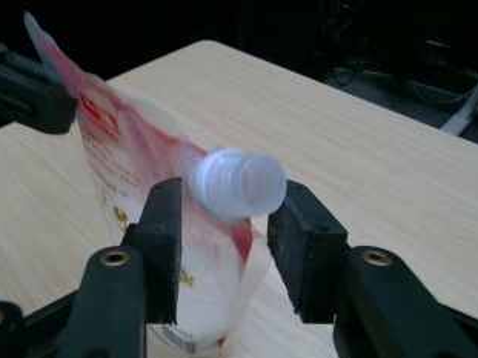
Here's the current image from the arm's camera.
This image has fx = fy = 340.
The white cap length?
About 2.3 centimeters.
Please work out how wide the white cap is.
About 1.6 centimeters.
